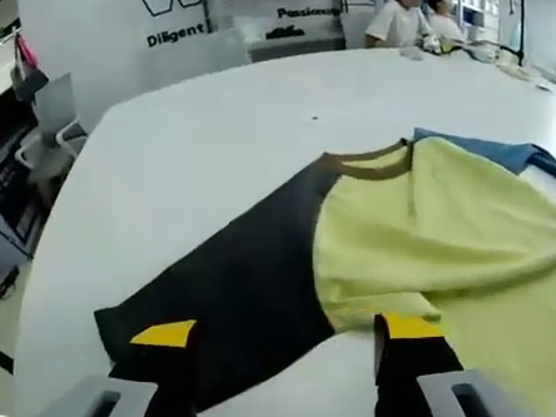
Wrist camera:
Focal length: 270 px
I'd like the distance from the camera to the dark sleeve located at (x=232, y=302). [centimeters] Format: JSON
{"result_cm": 18.9}
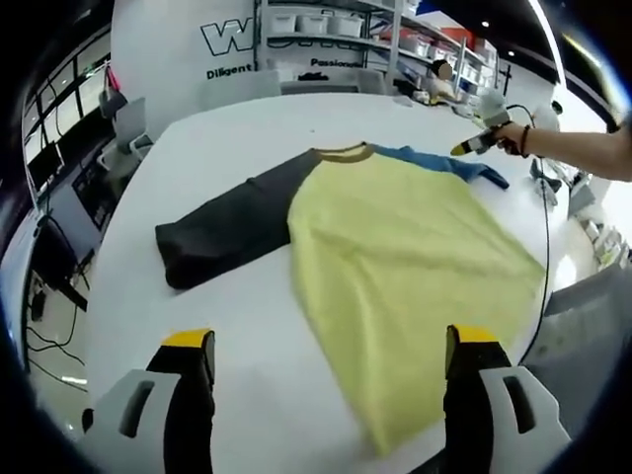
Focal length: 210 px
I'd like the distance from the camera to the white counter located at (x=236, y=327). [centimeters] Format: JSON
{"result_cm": 16.4}
